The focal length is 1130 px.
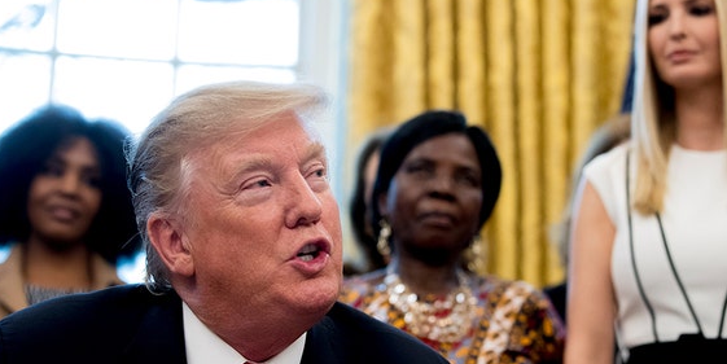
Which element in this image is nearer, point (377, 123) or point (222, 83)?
point (222, 83)

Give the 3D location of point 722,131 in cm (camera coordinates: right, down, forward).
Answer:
(92, -13, 290)

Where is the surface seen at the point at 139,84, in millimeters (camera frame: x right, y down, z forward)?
(-938, -407, 4759)

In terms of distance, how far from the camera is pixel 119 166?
3.59 metres

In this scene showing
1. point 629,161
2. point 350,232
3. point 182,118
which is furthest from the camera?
point 350,232

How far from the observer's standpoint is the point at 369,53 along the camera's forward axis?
15.3 ft

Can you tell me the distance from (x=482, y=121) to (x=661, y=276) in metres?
2.03

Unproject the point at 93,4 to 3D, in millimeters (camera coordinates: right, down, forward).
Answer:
(-1128, -743, 4763)

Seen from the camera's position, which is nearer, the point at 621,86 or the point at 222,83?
the point at 222,83

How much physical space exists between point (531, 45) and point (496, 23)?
177 millimetres

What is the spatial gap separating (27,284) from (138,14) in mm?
1834

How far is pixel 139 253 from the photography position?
3.65 m

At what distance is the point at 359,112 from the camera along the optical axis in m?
4.63

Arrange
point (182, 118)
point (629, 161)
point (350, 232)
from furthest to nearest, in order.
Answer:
point (350, 232), point (629, 161), point (182, 118)

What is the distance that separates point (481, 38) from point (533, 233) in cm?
85

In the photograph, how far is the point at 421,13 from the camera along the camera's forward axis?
15.4 ft

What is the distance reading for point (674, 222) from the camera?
9.12ft

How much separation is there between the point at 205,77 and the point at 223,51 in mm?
146

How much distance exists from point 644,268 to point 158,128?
51.5 inches

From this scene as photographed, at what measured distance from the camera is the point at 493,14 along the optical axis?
4737mm

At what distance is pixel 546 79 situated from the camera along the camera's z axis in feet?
15.6

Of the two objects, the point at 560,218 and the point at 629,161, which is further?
the point at 560,218

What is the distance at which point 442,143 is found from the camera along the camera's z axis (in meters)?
3.37
